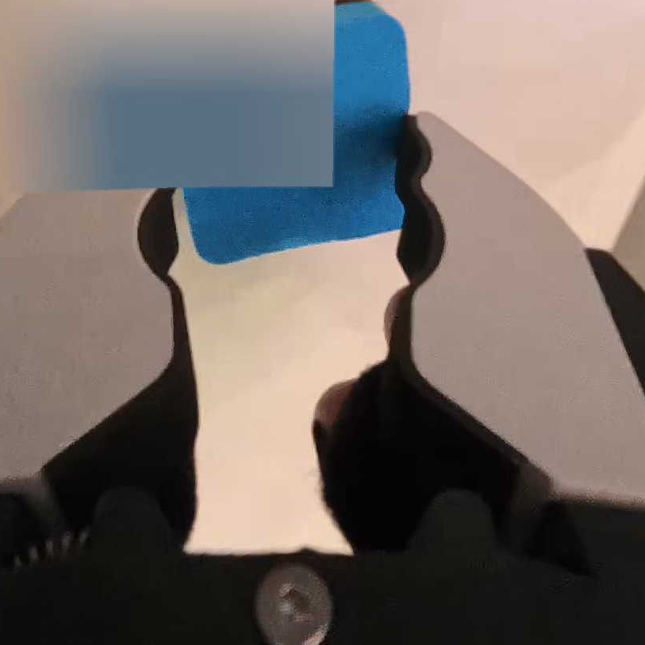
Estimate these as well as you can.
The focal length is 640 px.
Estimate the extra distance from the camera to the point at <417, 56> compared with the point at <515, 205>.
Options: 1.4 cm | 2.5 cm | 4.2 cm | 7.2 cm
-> 4.2 cm
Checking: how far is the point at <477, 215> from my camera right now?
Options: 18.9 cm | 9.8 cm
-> 9.8 cm
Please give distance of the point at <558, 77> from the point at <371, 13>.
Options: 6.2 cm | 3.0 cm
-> 6.2 cm
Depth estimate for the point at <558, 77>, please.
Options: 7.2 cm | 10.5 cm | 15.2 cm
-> 15.2 cm
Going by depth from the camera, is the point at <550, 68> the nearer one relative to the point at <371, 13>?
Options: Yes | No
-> No
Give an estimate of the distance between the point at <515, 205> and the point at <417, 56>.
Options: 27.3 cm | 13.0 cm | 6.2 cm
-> 6.2 cm
